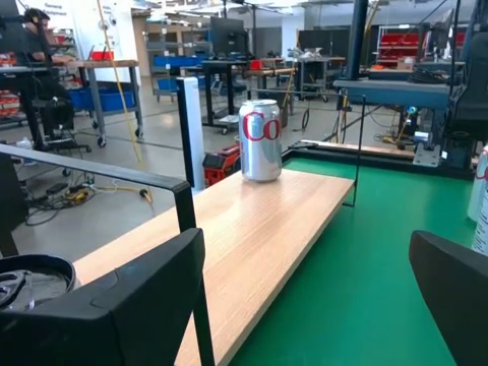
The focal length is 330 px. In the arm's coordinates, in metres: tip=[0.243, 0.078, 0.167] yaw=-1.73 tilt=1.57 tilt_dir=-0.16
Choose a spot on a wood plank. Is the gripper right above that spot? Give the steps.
Wood plank: at (246, 229)
Spot straight below the gripper: below the picture
Error right in the picture ≈ -0.048 m
Error up in the picture ≈ 0.256 m
Picture right, in the arm's axes = (cos(yaw), sin(yaw)) = (cos(-1.73), sin(-1.73)) = (-0.159, -0.987)
Picture up, in the arm's axes = (-sin(yaw), cos(yaw)) = (0.987, -0.159)
Move = error right × picture right + error up × picture up = -0.048 × (-0.159, -0.987) + 0.256 × (0.987, -0.159) = (0.260, 0.007) m
Target = tip + move = (0.243, 0.078) + (0.260, 0.007) = (0.503, 0.085) m
Length of the move = √(0.260² + 0.007²) = 0.260 m
Lined up (within 0.02 m)? 0.260 ≥ 0.02, so no
